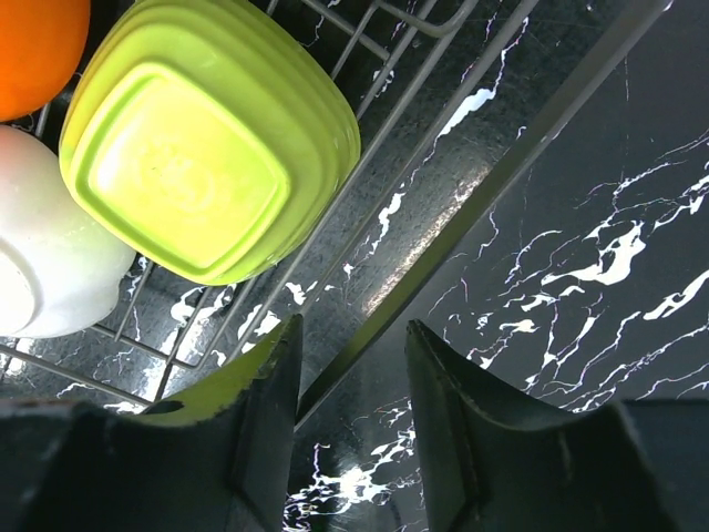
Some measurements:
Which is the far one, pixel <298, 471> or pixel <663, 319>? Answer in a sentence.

From the camera's viewpoint, the farther of pixel <298, 471> and pixel <663, 319> is pixel <298, 471>.

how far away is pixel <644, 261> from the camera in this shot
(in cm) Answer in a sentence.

In this image, the depth of pixel <644, 261> is roughly 23.9 cm.

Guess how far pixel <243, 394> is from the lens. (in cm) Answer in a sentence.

Pixel <243, 394> lies at roughly 8.3 cm from the camera.

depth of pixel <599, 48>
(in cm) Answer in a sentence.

The distance from the camera to pixel <599, 48> is 18.3 cm.

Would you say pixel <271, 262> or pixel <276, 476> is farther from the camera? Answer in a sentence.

Comparing pixel <276, 476> and pixel <271, 262>, the more distant object is pixel <271, 262>.

